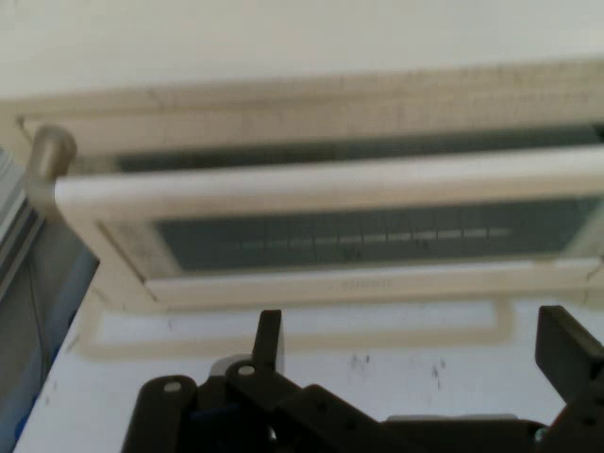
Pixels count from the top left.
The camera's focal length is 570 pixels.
**Question:** By how much does the camera's distance to the point at (16, 293) exceed its distance to the point at (418, 398)? A rough figure will do.
**Answer:** about 0.14m

**Question:** Where in the image do you see the handle bar, and how far from the camera (in meters)?
**Answer:** (330, 184), 0.30m

